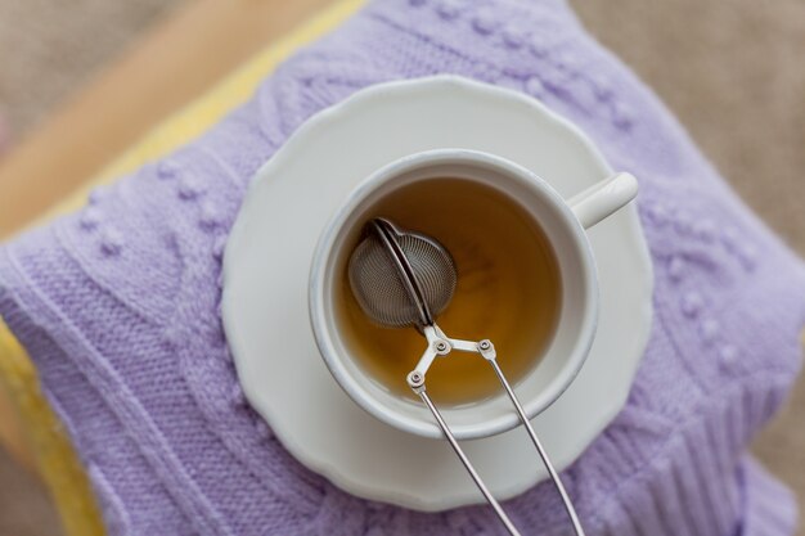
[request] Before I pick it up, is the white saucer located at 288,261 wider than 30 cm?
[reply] no
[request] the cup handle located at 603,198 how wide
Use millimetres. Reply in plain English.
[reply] Width-wise, the cup handle located at 603,198 comes in at 11 mm.
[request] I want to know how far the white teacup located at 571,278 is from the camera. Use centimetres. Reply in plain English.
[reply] The white teacup located at 571,278 has a depth from the camera of 41.6 cm.
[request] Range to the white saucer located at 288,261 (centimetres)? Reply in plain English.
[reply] Measured from the camera, the white saucer located at 288,261 is 44.4 cm away.
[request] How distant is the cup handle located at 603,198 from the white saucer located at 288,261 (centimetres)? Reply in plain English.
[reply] The distance from the white saucer located at 288,261 to the cup handle located at 603,198 is 11.1 cm.
